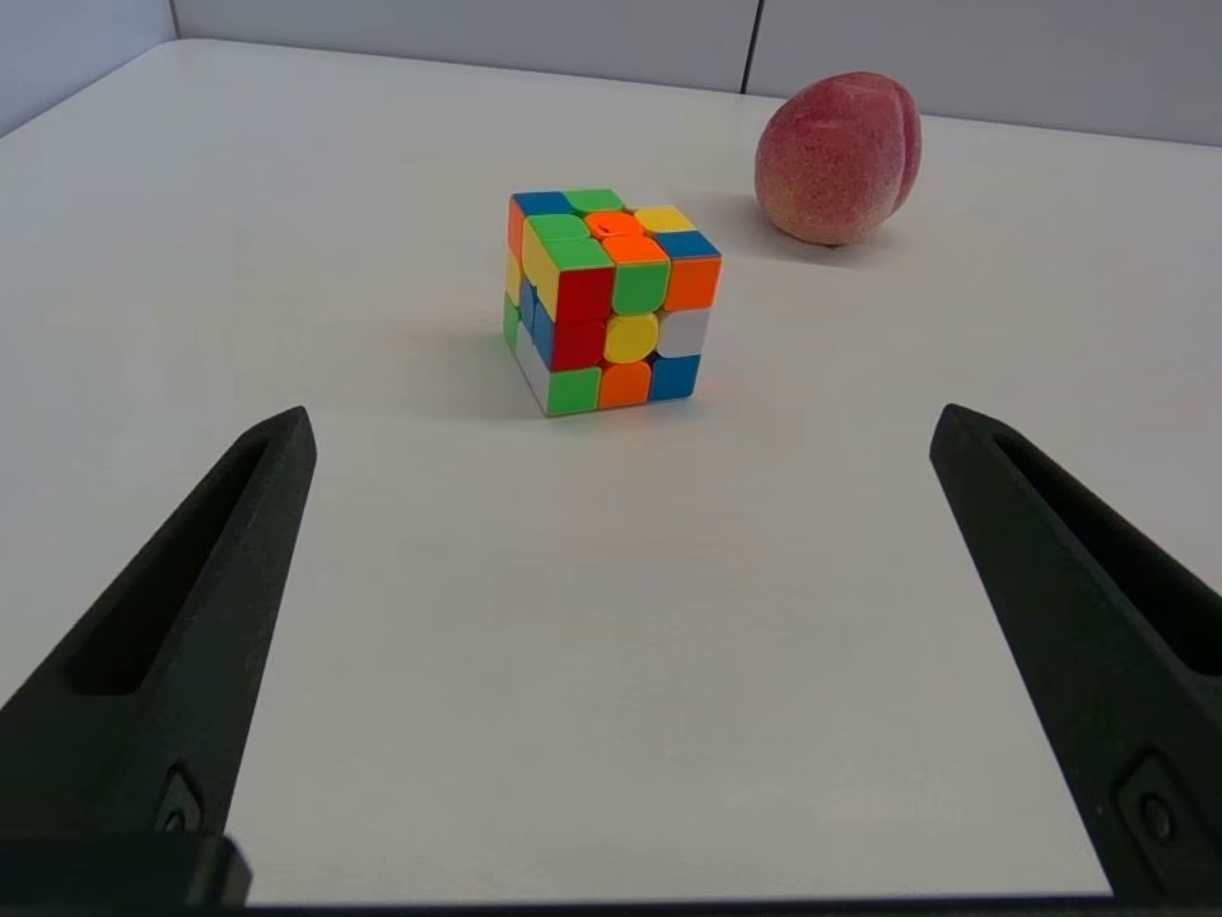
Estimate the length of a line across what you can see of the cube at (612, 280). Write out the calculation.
True size ≈ 7.3 cm
Endpoints: (612, 191), (612, 406)
Size in pixels = 406 − 191 = 215 px
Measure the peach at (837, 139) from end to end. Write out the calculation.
True size ≈ 7.3 cm
Endpoints: (837, 75), (837, 243)
Size in pixels = 243 − 75 = 168 px
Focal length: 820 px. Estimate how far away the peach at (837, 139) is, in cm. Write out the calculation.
Distance = focal length × true size / size in pixels = 820 × 7.3 / 168 = 35.6 cm
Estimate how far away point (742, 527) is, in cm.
25.0
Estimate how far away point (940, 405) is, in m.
0.31
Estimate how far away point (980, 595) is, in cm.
23.6
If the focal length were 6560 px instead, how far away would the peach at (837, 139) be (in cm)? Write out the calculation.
Distance = focal length × true size / size in pixels = 6560 × 7.3 / 168 = 285.0 cm
